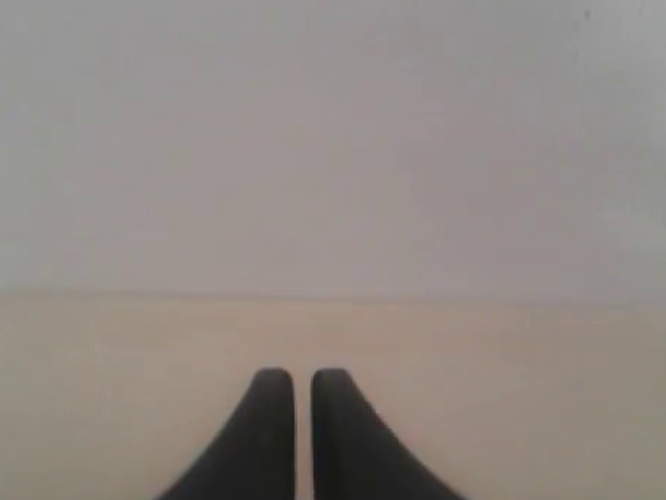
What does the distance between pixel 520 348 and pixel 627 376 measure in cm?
8.1

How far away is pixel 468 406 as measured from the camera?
51.4cm

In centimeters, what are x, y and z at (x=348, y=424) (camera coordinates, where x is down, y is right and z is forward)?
(2.2, 0.2, 9.2)

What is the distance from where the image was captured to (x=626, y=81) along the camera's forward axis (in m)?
0.592

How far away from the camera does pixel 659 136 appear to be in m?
0.606

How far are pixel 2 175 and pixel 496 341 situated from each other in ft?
1.518

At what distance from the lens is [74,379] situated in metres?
0.539

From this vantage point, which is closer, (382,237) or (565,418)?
(565,418)

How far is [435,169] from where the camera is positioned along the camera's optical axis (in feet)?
2.034

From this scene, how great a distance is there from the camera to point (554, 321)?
0.641 metres

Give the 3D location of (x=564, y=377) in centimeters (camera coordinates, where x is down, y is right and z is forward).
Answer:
(9.8, 17.6, 55.3)

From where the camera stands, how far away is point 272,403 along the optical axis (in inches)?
3.89

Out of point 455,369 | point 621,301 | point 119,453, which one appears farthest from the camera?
point 621,301

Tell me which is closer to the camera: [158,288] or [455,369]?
[455,369]

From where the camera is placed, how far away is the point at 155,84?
60.1cm

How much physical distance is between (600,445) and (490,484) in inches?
3.51

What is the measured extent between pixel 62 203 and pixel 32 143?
58 millimetres

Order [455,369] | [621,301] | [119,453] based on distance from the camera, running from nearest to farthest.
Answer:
[119,453]
[455,369]
[621,301]

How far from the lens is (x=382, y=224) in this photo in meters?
0.643

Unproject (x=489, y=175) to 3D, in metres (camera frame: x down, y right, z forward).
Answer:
(-0.064, 0.134, 0.621)

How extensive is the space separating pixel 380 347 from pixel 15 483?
291 mm

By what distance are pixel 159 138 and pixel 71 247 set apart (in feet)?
0.468

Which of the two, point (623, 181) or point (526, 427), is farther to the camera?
point (623, 181)
